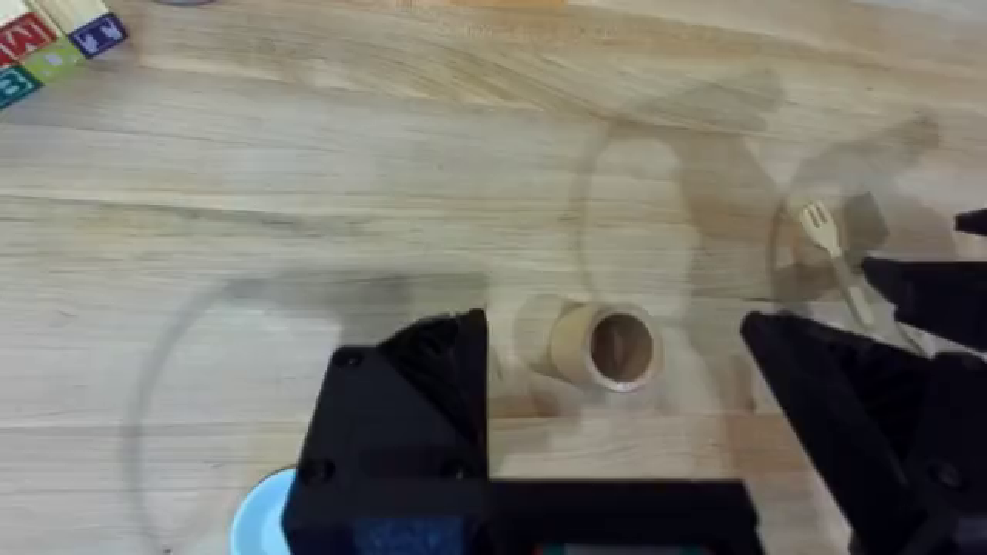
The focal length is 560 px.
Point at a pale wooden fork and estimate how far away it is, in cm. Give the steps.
Position in the image: (818, 221)
Edges: (808, 205), (874, 320)
Size in pixels = √((874 - 808)² + (320 - 205)²) = 133 px
Physical size ≈ 11.4 cm
Depth = focal length · physical size / size in pixels = 560 · 11.4 / 133 = 48.0 cm
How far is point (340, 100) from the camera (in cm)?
39.6
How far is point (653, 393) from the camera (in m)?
0.426
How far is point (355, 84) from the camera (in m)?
0.400
